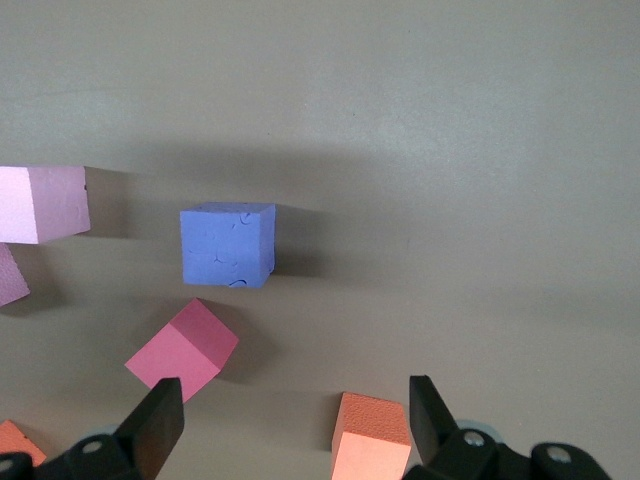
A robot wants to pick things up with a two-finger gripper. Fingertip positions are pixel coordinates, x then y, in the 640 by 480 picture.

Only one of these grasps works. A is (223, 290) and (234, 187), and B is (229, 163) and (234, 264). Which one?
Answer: A

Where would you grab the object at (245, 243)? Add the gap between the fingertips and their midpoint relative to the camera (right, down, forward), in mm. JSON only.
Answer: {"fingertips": [[227, 190], [233, 289]], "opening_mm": 86, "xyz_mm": [-77, 0, 326]}

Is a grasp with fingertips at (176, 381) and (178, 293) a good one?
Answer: Yes

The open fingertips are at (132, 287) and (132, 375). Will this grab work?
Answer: No

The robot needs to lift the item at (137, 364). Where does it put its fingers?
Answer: [[159, 318], [223, 371]]

